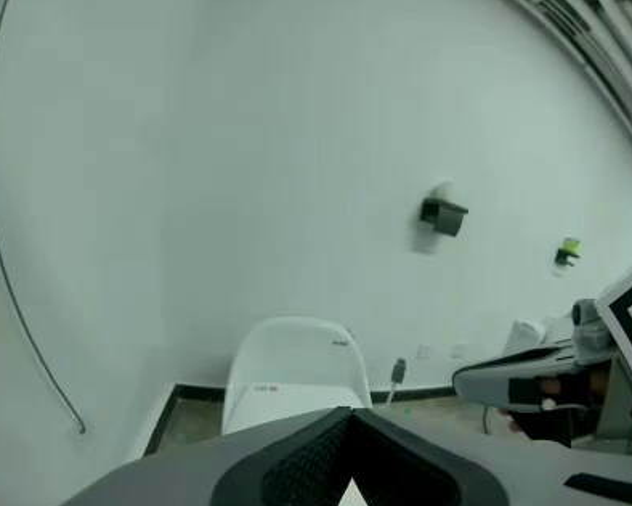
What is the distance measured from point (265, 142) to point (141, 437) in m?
1.158

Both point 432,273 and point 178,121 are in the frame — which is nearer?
point 178,121

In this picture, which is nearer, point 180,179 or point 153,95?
point 153,95

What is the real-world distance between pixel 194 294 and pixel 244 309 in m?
0.212

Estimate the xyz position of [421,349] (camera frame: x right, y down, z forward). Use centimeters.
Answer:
(55.3, 50.4, 114.0)

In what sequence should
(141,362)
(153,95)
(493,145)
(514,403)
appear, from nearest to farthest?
(514,403) → (153,95) → (141,362) → (493,145)

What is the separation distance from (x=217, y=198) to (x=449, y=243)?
1.017m

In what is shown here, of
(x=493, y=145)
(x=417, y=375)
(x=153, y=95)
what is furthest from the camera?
(x=417, y=375)

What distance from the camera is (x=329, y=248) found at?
0.985 meters

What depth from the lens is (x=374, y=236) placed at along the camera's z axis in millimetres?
1000

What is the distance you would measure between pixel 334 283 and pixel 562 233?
155.6 centimetres

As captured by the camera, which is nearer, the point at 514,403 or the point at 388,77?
the point at 514,403

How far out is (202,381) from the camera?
1.021 metres

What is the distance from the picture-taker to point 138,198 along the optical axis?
0.687m

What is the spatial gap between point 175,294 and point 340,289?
691 millimetres

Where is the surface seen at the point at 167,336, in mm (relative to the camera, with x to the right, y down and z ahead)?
(-660, 344, 957)

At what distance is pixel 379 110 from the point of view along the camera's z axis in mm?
907

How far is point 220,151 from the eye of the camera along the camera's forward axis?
34.23 inches

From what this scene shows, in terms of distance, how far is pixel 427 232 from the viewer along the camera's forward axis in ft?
3.361

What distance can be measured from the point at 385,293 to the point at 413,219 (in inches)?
13.80

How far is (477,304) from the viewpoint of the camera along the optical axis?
44.65 inches

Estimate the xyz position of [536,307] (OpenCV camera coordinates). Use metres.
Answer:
(1.480, 0.325, 1.222)

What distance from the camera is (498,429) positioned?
862 millimetres
